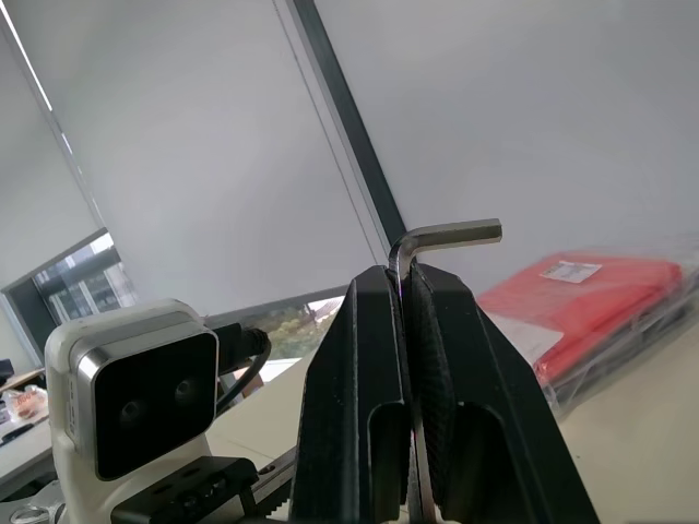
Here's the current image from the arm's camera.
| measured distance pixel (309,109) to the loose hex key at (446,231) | 42.9 inches |
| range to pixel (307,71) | 41.8 inches |
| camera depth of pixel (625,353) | 15.5 inches |
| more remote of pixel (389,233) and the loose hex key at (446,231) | Pixel (389,233) |
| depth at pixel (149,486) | 5.6 inches |
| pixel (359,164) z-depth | 41.9 inches |
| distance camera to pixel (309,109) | 43.7 inches |
